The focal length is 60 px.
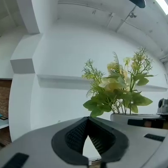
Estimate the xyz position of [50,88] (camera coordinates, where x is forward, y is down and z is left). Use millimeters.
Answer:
(327, 25, 184)

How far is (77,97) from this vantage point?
0.355 m

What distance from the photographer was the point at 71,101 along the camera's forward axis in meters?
0.348

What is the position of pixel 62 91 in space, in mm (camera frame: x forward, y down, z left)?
(339, 42, 117)

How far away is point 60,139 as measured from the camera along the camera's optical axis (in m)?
0.047

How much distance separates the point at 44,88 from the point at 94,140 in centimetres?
34.3

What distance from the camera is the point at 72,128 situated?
0.066 m

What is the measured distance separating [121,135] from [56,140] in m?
0.064

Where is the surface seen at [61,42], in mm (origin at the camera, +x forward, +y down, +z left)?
(325, -244, 131)

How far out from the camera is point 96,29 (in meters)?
0.285

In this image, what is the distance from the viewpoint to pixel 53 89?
0.331 metres

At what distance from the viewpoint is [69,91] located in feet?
1.137

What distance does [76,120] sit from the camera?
0.087m

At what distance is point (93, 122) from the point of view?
3.30 inches
